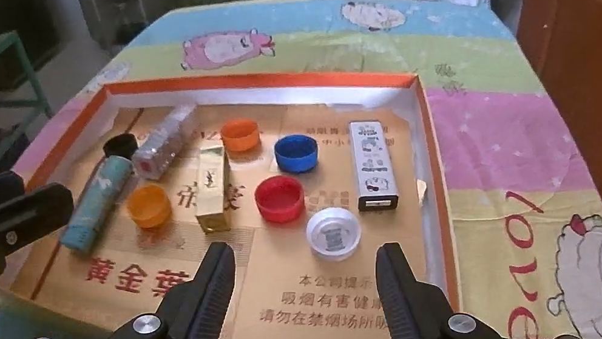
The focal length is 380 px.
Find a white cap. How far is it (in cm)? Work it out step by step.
Position in the image: (334, 234)
Edges: (305, 234), (360, 234)
Size in the image = 360 - 305 = 55 px
Physical size ≈ 3.1 cm
Distance = focal length · physical size / size in the image = 380 · 3.1 / 55 = 21.4 cm
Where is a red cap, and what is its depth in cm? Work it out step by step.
Position in the image: (279, 200)
Edges: (257, 208), (303, 192)
Size in the image = √((303 - 257)² + (208 - 192)²) = 49 px
Physical size ≈ 3.1 cm
Distance = focal length · physical size / size in the image = 380 · 3.1 / 49 = 24.0 cm
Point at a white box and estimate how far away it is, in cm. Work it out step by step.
Position in the image: (374, 164)
Edges: (354, 167), (391, 163)
Size in the image = √((391 - 354)² + (167 - 163)²) = 37 px
Physical size ≈ 2.5 cm
Distance = focal length · physical size / size in the image = 380 · 2.5 / 37 = 25.7 cm
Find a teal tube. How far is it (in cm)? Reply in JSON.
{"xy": [100, 203], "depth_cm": 23.6}
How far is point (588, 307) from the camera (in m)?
0.16
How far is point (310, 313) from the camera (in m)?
0.19
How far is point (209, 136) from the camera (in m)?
0.30
